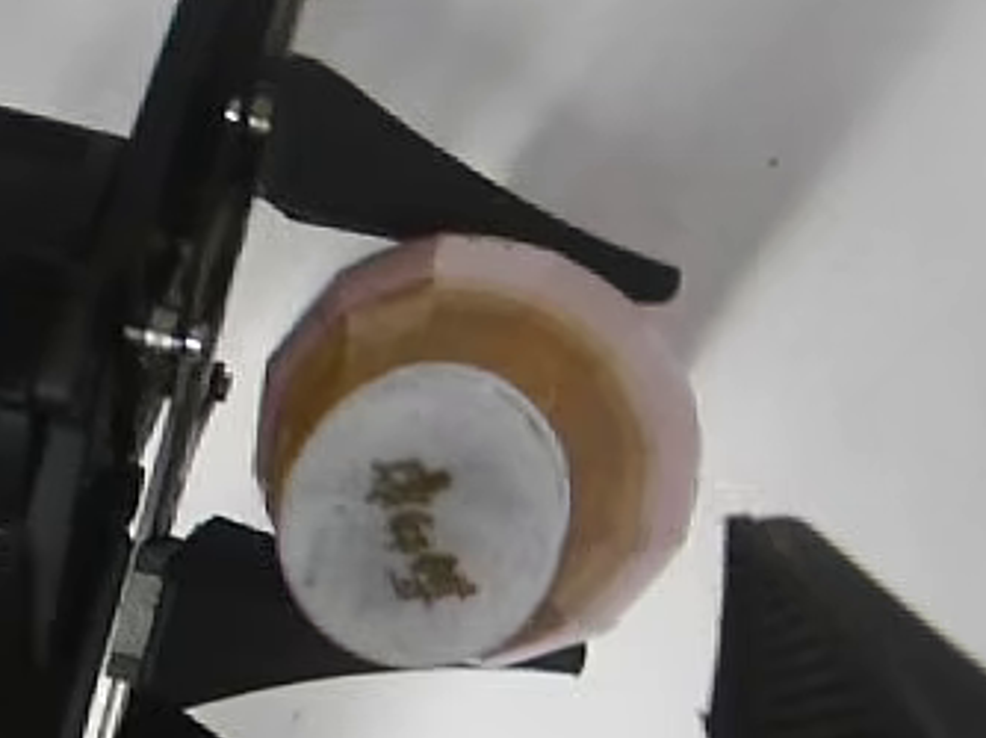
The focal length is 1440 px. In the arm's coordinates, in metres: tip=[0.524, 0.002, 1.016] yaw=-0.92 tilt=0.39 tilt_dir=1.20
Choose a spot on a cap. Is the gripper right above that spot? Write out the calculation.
Cap: pixel (423, 503)
Going straight down, the gripper lands at: (421, 570)
Error right in the image ≈ 0.000 m
Error up in the image ≈ 0.006 m
Image right, in the arm's axes = (cos(yaw), sin(yaw)) = (cos(-0.92), sin(-0.92)) = (0.606, -0.796)
Image up, in the arm's axes = (-sin(yaw), cos(yaw)) = (0.796, 0.606)
Move = error right * image right + error up * image up = 0.000 * (0.606, -0.796) + 0.006 * (0.796, 0.606) = (0.005, 0.004) m
New position = tip + move = (0.524, 0.002) + (0.005, 0.004) = (0.529, 0.006) m
Distance to move = sqrt(0.005^2 + 0.004^2) = 0.006 m
Lined up (within 0.02 m)? 0.006 < 0.02, so yes
